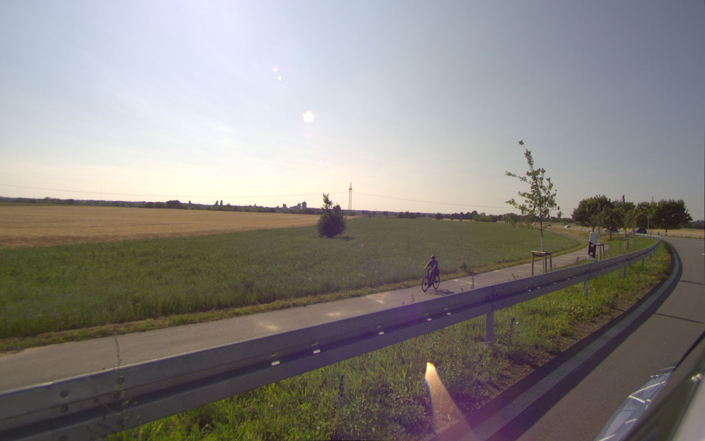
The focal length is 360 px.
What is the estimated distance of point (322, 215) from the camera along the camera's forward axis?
56.2 metres

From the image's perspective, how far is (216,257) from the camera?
2440 centimetres

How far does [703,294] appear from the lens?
8.02 m

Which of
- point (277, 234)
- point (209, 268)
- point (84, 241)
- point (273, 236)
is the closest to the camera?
point (209, 268)

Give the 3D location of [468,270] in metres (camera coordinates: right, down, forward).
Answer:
(8.36, 3.62, 25.28)

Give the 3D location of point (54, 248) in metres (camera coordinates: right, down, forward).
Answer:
(-20.40, 2.13, 25.35)

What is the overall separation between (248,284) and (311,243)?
2406 cm

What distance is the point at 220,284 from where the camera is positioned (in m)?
14.6

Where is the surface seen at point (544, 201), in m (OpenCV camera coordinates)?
(7.91, -0.57, 14.66)

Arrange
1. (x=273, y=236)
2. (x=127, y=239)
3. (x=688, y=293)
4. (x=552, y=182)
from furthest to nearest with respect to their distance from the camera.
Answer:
(x=273, y=236) > (x=127, y=239) > (x=552, y=182) > (x=688, y=293)

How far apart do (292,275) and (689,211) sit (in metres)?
99.4

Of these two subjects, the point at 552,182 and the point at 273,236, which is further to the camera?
the point at 273,236

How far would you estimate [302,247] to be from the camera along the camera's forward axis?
3375cm

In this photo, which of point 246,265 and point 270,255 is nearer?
point 246,265

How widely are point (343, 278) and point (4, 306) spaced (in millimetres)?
12153

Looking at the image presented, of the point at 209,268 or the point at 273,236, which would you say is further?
the point at 273,236

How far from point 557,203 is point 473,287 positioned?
21.4 ft

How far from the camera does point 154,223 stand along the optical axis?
214 ft

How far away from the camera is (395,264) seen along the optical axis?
82.3ft

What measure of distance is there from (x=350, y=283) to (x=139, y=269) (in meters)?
10.9

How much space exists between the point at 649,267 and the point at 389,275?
11140mm

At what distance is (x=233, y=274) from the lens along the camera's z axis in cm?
1730

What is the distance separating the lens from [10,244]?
25.5 meters
